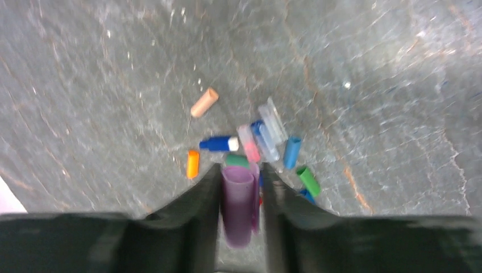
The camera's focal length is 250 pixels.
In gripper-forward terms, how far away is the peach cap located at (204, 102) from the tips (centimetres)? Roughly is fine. 9 cm
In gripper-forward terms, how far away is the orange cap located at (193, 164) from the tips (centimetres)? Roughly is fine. 7 cm
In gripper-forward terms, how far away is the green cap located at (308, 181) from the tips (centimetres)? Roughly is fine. 4 cm
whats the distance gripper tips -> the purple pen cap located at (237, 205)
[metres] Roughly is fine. 0.03 m
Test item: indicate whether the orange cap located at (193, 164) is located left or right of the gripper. left
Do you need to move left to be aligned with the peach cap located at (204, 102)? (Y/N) Y
